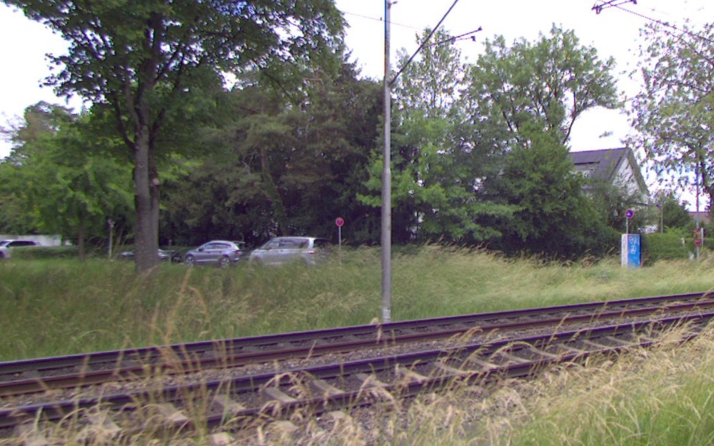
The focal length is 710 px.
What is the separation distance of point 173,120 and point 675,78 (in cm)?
2281

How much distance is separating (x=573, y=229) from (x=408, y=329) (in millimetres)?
30673

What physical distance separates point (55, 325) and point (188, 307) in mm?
2856

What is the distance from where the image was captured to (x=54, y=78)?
19069mm

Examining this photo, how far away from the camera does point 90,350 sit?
13401 millimetres

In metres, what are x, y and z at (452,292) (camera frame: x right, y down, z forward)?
(2.73, 1.88, 19.94)

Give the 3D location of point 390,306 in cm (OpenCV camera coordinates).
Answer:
(85, 192, 1698)

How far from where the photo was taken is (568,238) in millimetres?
44996

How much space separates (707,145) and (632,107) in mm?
3917

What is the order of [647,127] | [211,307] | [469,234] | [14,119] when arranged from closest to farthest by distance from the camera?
[211,307] < [647,127] < [469,234] < [14,119]

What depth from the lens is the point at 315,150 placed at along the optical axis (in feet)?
136

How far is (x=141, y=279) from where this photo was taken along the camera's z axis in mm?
17626

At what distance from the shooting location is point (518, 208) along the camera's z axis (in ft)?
129

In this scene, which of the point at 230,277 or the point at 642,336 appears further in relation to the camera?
the point at 230,277

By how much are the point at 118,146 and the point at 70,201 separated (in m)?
15.5

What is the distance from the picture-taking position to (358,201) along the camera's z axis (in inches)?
1657

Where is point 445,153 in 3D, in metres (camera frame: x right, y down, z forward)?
(5.05, -3.74, 39.48)

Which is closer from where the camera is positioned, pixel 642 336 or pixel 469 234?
pixel 642 336

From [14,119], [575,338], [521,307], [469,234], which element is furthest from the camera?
[14,119]

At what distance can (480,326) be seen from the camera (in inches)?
514

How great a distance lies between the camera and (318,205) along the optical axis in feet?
145

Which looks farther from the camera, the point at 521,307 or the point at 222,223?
the point at 222,223

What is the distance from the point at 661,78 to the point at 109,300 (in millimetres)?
24618
